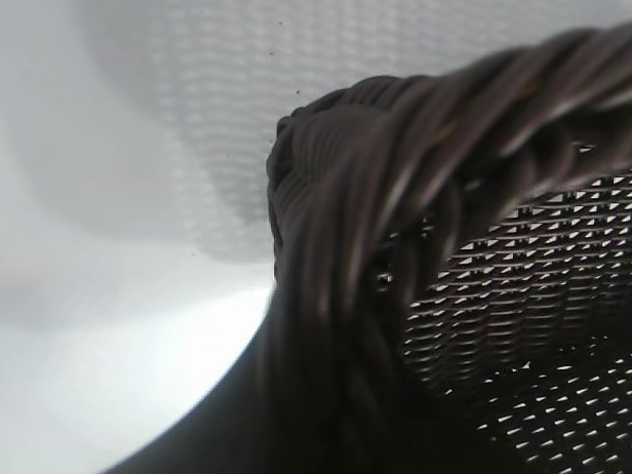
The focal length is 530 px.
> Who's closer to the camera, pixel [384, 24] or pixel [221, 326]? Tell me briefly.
Pixel [384, 24], by the look of it.
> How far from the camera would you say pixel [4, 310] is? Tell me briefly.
23.5 centimetres from the camera.
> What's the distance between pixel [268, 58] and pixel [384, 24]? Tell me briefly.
Roughly 5.5 centimetres.
